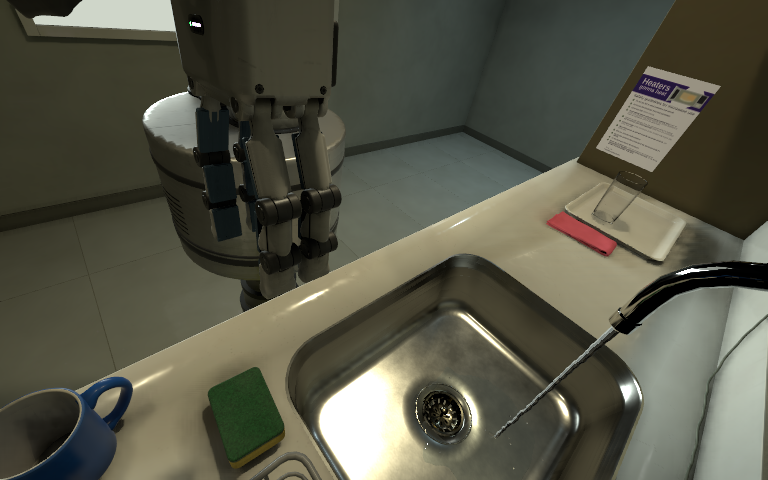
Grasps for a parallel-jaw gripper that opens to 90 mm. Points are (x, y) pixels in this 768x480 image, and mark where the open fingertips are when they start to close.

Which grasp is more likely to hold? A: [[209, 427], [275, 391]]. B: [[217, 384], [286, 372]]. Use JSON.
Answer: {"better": "A", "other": "slips"}

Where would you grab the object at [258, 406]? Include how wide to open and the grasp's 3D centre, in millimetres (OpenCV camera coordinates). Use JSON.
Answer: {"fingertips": [[210, 437], [280, 398]], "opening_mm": 86, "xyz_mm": [-174, 226, 400]}

